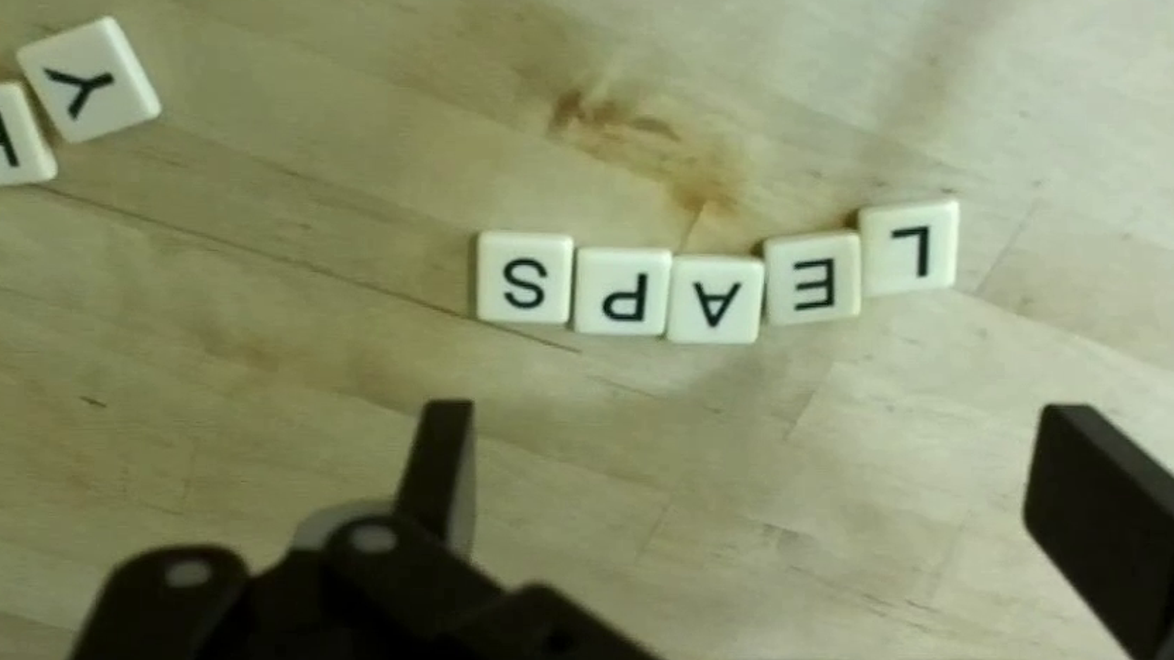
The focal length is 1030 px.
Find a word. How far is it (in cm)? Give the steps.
Position in the image: (630, 291)
Endpoints: (477, 297), (956, 263)
Size in pixels = √((956 − 477)² + (297 − 263)²) = 480 px
True size ≈ 9.6 cm
Distance = focal length × true size ÷ size in pixels = 1030 × 9.6 ÷ 480 = 20.6 cm
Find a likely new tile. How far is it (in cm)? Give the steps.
Position in the image: (85, 72)
Endpoints: (43, 105), (138, 58)
Size in pixels = √((138 − 43)² + (105 − 58)²) = 106 px
True size ≈ 2.0 cm
Distance = focal length × true size ÷ size in pixels = 1030 × 2.0 ÷ 106 = 19.4 cm
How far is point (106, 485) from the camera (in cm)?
23.6
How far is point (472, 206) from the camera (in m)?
0.202
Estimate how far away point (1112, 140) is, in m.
0.195
